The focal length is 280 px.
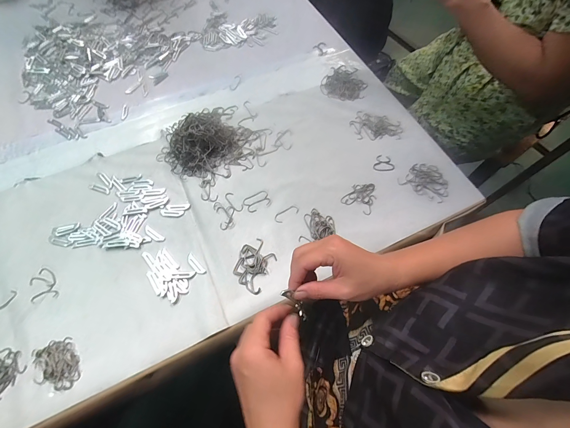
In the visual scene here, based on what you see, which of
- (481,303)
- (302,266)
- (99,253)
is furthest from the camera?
(99,253)

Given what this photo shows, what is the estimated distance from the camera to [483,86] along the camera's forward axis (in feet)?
1.901

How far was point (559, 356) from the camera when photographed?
0.158 metres

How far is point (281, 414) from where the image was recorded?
0.806 ft

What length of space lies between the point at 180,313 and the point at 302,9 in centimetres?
74.8

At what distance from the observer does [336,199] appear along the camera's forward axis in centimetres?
47.6

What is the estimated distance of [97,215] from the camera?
46.2 centimetres

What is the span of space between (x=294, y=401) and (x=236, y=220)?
0.908 feet

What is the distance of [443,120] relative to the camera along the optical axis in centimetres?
65.6

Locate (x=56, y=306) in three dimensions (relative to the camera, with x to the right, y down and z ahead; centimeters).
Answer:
(-33.4, 13.4, 40.2)

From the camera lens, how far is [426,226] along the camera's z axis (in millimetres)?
454

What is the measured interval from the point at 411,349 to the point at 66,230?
1.706 ft

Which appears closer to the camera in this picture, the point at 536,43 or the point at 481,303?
the point at 481,303

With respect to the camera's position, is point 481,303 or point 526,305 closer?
point 526,305

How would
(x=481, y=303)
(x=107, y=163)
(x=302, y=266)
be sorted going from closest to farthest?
(x=481, y=303)
(x=302, y=266)
(x=107, y=163)

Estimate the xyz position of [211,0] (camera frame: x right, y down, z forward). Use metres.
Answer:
(-0.189, -0.552, 0.713)

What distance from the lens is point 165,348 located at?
0.375 metres

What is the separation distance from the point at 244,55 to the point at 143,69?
0.225 meters

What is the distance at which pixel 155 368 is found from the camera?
368mm

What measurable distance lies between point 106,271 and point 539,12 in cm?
80.9

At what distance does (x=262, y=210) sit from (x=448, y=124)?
0.501 meters

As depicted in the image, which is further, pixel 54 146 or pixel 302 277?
pixel 54 146

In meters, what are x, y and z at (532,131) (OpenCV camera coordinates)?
(0.541, -0.180, 0.603)
